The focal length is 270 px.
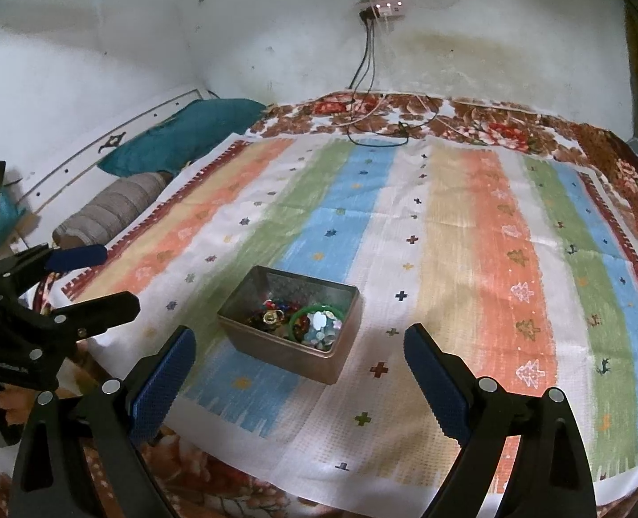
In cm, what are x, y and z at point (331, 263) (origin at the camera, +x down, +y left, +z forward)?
(0.7, -1.9, 42.2)

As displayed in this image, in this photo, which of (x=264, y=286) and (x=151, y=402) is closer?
(x=151, y=402)

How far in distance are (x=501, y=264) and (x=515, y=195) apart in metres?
0.24

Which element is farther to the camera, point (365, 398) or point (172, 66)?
point (172, 66)

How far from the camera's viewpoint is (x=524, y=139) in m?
0.64

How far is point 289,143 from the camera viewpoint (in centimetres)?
83.3

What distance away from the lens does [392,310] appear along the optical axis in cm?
33.9

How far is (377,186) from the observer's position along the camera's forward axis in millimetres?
570

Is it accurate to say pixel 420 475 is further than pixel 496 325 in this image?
No

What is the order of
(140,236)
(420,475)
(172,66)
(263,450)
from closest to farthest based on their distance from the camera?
(420,475) → (263,450) → (140,236) → (172,66)

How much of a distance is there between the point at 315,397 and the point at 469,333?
198 mm

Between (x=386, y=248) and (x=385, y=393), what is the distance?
0.23 meters

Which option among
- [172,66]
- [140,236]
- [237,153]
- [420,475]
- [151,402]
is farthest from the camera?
[172,66]

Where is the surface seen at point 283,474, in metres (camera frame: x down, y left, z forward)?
(0.199, 0.029, 0.194)

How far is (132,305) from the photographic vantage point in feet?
0.40

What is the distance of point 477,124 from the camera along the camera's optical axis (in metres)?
0.72

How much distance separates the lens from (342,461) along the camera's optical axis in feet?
0.66

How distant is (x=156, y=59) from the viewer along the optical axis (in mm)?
874

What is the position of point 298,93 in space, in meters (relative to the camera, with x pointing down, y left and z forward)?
(-0.733, 0.082, 1.057)

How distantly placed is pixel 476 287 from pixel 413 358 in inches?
11.76

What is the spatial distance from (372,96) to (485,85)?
1.525 feet

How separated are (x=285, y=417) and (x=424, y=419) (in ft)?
0.46

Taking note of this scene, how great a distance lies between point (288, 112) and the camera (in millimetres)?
1030
